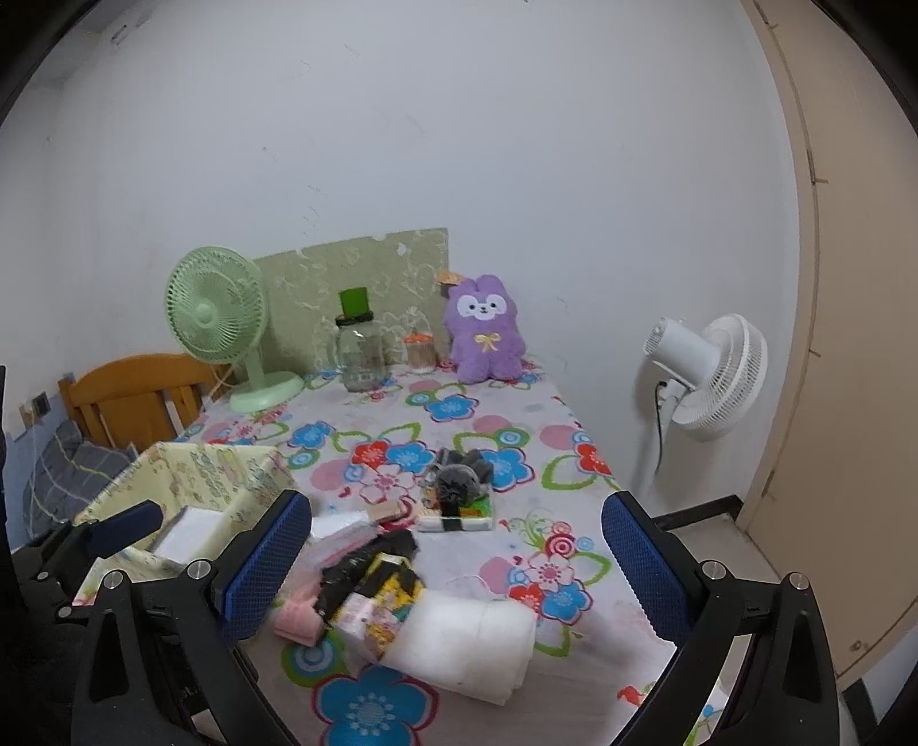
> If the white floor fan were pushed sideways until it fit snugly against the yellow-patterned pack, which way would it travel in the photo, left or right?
left
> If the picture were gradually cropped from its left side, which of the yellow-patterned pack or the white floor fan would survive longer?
the white floor fan
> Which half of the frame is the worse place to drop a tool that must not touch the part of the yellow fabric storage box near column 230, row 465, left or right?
left
